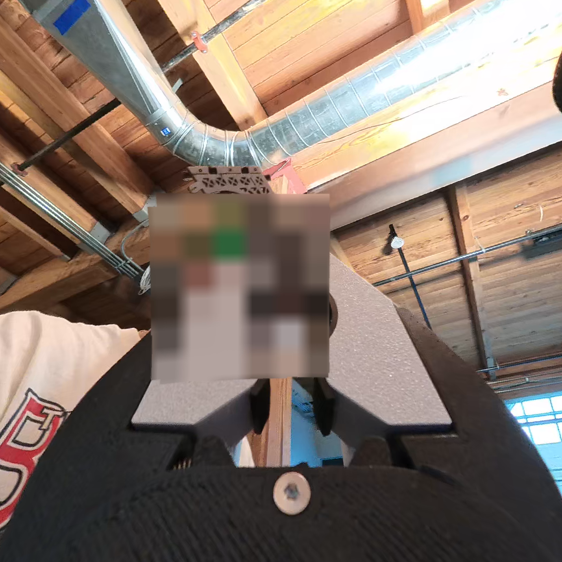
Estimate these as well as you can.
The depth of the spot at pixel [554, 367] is 4.72 m.
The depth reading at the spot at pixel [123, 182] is 2.66 m.
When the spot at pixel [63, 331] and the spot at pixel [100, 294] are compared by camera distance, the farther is the spot at pixel [100, 294].
